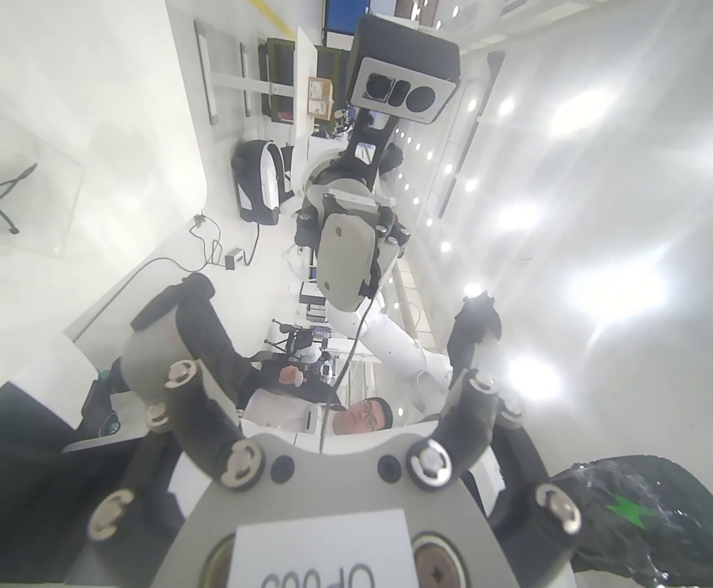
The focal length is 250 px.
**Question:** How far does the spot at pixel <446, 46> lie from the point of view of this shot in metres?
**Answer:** 0.16 m.

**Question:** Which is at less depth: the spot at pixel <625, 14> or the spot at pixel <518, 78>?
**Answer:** The spot at pixel <625, 14>.

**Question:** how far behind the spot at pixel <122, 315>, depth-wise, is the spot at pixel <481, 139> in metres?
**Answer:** 3.73 m.

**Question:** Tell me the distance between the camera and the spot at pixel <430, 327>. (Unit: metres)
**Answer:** 5.54 m.

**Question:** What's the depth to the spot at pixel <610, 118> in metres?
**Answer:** 3.18 m.

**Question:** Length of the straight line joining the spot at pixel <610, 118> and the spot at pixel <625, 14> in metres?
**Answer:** 1.27 m.

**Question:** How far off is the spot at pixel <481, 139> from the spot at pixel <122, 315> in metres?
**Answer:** 6.15 m.

